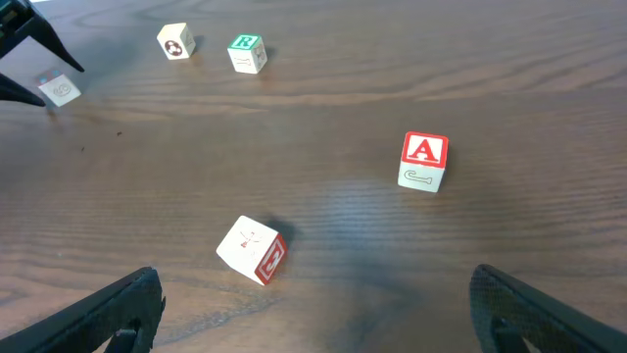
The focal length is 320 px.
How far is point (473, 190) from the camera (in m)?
0.233
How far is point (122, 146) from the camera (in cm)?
31.6
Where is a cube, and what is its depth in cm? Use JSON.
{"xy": [425, 147], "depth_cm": 22.5}
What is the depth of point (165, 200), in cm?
26.9
